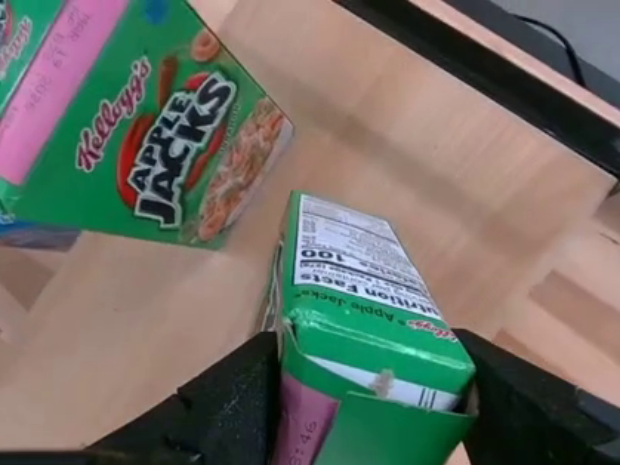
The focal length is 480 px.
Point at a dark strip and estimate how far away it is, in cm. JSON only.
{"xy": [617, 153], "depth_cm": 16.9}
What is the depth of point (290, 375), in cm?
8.4
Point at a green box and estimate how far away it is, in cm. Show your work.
Pixel: (378, 368)
Endpoints: (281, 362), (472, 365)
Span in pixels = sqrt((472 - 281)^2 + (365 - 362)^2) = 191 px
Physical span ≈ 3.5 cm
Distance from the camera = focal length * physical span / span in pixels = 480 * 3.5 / 191 = 8.8 cm
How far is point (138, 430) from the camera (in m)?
0.062
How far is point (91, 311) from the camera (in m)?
0.251
